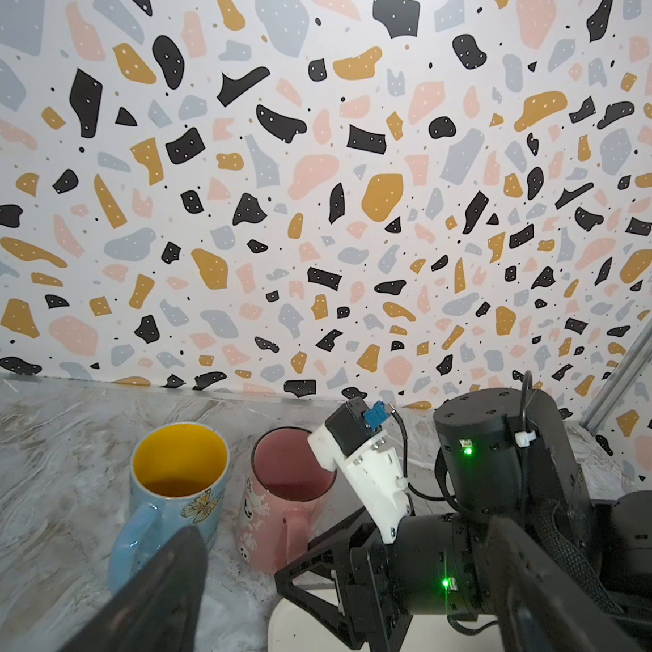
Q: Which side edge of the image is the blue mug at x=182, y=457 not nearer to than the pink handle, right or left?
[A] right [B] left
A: [A]
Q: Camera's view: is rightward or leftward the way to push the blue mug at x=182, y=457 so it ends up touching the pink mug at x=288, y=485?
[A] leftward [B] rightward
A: [B]
